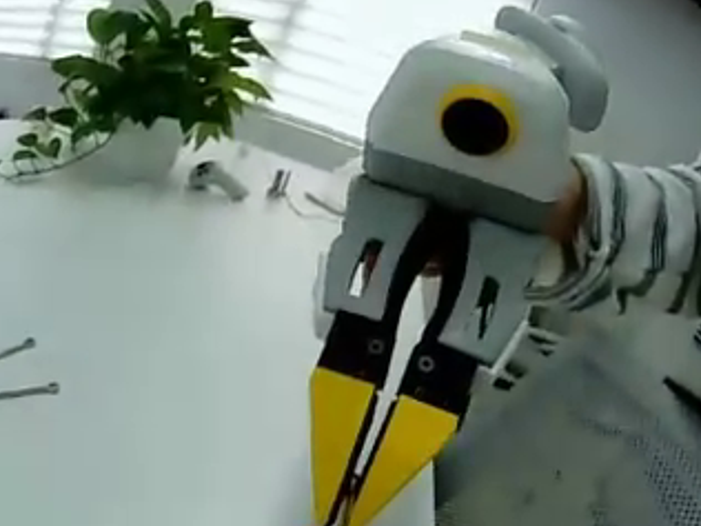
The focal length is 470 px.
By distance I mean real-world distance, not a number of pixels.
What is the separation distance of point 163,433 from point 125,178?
653 millimetres

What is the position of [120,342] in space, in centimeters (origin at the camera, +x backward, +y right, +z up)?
(-32.5, -17.5, -5.7)

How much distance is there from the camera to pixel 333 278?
6.44 inches

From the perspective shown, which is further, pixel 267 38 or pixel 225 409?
pixel 267 38

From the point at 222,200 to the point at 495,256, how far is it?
0.75m

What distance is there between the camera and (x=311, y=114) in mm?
2377

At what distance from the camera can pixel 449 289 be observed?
170 millimetres

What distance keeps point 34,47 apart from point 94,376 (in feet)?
11.53

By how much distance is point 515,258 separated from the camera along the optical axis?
17.1 centimetres

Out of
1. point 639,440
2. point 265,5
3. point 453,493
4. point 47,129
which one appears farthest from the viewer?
point 265,5

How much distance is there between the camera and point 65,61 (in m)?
0.67

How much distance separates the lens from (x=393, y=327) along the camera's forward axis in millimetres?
160

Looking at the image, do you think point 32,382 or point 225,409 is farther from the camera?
point 225,409

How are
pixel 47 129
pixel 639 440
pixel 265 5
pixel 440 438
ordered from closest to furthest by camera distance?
pixel 440 438, pixel 639 440, pixel 47 129, pixel 265 5

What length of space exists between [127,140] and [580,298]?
734 mm

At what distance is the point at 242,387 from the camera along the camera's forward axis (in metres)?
0.34

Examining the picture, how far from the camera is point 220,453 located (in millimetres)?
258

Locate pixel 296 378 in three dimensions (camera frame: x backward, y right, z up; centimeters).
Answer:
(-37.3, -4.4, -9.4)

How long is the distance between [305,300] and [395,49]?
2094 millimetres

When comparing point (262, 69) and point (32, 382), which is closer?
point (32, 382)

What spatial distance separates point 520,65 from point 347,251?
9.0 centimetres

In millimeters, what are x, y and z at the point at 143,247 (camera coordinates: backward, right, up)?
(-514, -241, 24)

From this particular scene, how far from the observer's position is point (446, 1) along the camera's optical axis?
2170 millimetres
